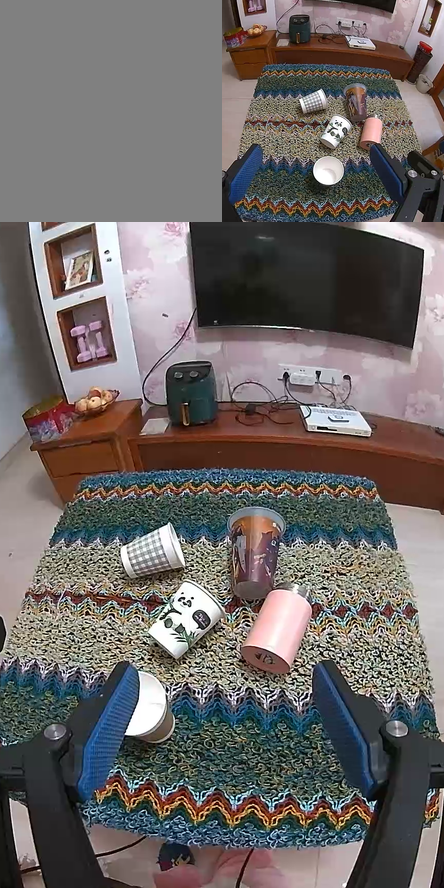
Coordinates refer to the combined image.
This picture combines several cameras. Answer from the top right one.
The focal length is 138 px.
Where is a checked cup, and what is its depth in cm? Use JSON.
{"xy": [313, 101], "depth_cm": 44.6}
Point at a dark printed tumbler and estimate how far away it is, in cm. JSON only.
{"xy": [356, 101], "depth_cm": 44.5}
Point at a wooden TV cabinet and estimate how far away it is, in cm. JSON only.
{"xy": [336, 53], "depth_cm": 138.2}
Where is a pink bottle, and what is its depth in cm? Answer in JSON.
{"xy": [371, 131], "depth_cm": 38.5}
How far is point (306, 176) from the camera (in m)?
0.36
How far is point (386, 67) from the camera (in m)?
1.51
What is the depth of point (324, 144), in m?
0.42
